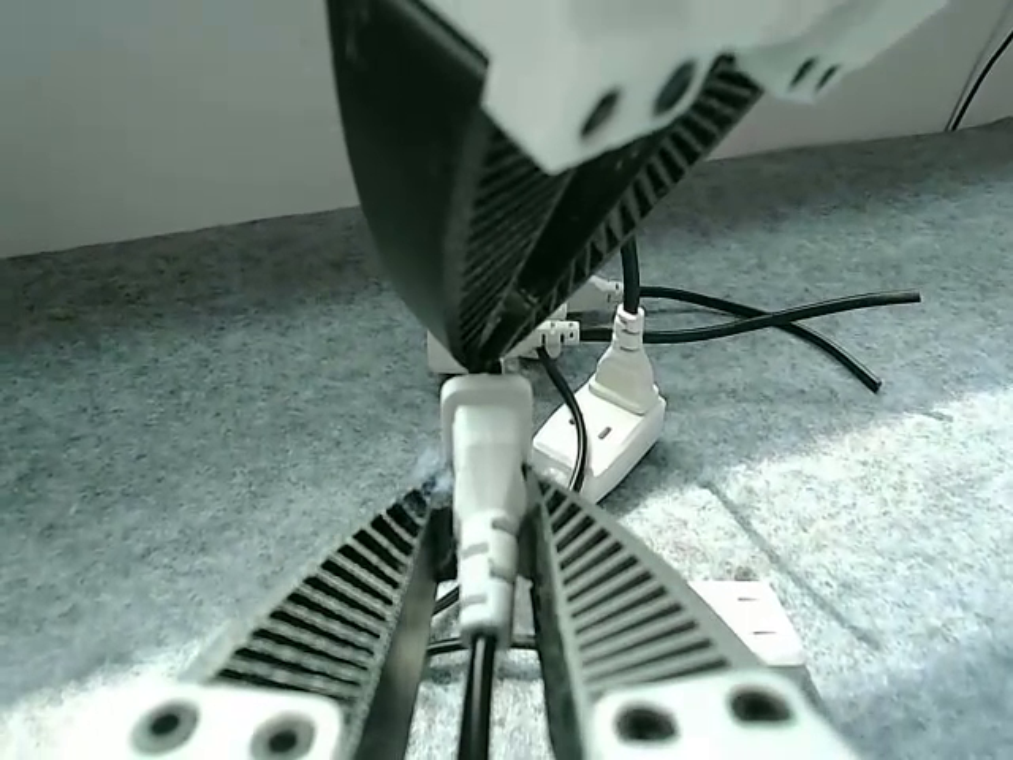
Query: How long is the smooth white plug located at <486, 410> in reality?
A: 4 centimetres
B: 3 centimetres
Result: A
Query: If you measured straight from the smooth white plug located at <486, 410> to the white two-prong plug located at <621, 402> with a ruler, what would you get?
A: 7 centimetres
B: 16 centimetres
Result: B
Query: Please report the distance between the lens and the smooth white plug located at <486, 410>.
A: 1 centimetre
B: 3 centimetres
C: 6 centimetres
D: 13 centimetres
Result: D
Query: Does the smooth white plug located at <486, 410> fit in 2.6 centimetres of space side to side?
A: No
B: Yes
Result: B
